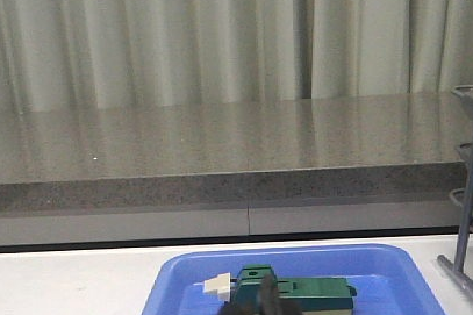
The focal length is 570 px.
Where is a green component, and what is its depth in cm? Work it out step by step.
Location: (323, 298)
Opposite edges: (236, 285), (353, 304)
Size in pixels = sqrt((353 - 236)^2 + (304 - 285)^2) = 119 px
Real size ≈ 10.8 cm
Depth = focal length * real size / size in pixels = 570 * 10.8 / 119 = 51.7 cm
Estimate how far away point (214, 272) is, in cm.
62.5
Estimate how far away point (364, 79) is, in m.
1.201
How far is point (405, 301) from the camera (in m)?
0.541
